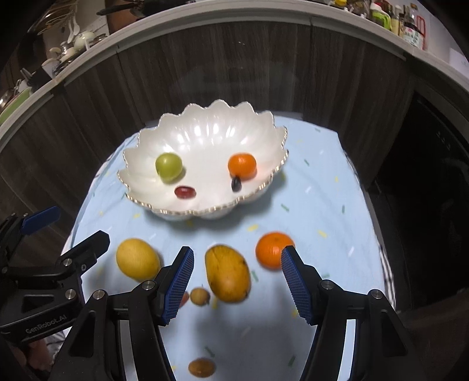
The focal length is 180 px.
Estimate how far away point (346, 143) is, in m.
0.587
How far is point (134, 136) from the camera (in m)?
0.422
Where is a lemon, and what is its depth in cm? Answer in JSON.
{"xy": [137, 259], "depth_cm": 18.4}
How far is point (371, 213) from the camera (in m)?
0.688
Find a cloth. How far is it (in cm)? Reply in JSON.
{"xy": [322, 205], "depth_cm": 25.6}
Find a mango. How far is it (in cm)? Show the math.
Position in the image: (228, 274)
Endpoints: (206, 277), (249, 270)
Size in pixels = √((249 - 206)² + (277 - 270)²) = 44 px
Actual size ≈ 4.8 cm
Depth = focal length · actual size / size in pixels = 180 · 4.8 / 44 = 19.6 cm
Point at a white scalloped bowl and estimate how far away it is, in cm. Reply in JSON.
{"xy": [234, 135], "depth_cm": 35.3}
